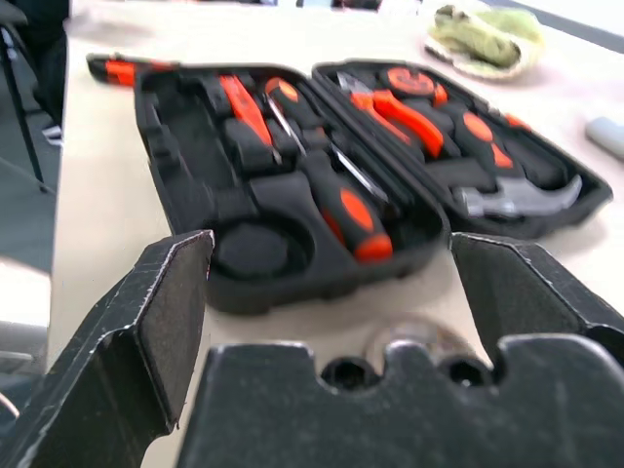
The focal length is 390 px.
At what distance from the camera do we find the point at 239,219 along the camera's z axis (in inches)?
8.06

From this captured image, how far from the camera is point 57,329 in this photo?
0.539 ft

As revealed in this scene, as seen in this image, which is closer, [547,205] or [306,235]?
[306,235]

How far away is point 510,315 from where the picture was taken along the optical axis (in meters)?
0.075

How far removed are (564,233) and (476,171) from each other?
74 mm

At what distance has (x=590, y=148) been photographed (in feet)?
1.278

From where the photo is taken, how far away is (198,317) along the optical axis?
0.087 m

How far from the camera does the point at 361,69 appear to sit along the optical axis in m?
0.389

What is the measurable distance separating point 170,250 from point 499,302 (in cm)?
6.8

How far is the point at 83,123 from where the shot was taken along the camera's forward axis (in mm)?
291

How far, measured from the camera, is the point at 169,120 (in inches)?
11.41

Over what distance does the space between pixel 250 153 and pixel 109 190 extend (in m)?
0.090

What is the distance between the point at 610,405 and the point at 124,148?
293 millimetres

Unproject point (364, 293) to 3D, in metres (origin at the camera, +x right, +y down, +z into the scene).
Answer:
(0.030, 0.031, 0.196)

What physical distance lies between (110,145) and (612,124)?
1.631 feet

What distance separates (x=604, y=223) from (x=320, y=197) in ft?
0.736

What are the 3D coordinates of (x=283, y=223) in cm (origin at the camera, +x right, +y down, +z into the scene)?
(-1.2, -0.5, 20.4)

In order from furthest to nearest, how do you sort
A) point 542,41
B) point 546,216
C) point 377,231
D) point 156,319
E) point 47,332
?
1. point 542,41
2. point 546,216
3. point 377,231
4. point 47,332
5. point 156,319

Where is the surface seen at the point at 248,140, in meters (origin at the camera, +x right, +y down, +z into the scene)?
(-0.039, -0.061, 0.257)

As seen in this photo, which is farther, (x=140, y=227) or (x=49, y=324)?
(x=140, y=227)

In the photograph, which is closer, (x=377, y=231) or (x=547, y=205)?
(x=377, y=231)

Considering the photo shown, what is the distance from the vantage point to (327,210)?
0.212 meters

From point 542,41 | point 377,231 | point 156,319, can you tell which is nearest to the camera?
point 156,319
